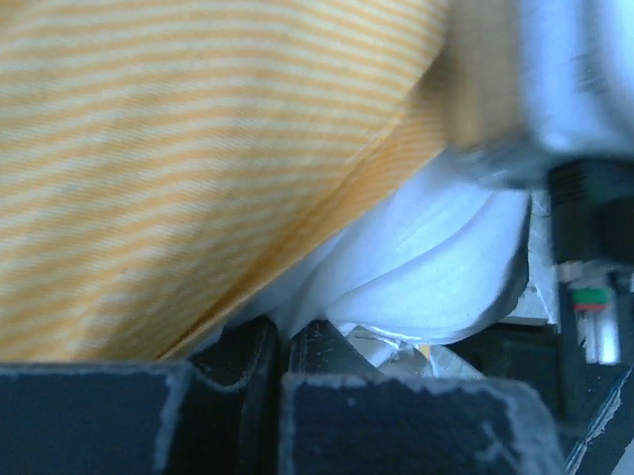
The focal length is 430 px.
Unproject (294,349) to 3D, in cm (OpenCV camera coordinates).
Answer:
(-0.5, 2.3, 8.9)

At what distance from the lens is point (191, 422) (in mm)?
37

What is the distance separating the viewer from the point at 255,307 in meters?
0.096

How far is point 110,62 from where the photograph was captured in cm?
7.0

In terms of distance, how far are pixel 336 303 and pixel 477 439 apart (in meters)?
0.078

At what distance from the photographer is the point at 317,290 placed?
0.339ft

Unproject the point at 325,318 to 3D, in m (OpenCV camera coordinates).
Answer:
(0.002, 0.020, 0.107)

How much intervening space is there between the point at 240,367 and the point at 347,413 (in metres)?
0.048

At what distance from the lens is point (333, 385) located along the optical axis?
0.111 ft

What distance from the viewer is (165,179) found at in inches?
2.88

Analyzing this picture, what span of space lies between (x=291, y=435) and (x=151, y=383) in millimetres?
12

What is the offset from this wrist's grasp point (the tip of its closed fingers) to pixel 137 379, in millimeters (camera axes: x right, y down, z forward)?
(-6, -7, -116)

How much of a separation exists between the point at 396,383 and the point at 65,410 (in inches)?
0.99

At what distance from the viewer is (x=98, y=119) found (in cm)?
7.0

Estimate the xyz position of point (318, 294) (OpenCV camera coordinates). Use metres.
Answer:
(0.000, 0.014, 0.103)

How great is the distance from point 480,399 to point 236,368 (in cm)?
5.2

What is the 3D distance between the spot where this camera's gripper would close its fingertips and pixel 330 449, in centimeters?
11.9

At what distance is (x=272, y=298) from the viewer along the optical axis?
0.321 ft

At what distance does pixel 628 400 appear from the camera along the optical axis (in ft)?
1.429
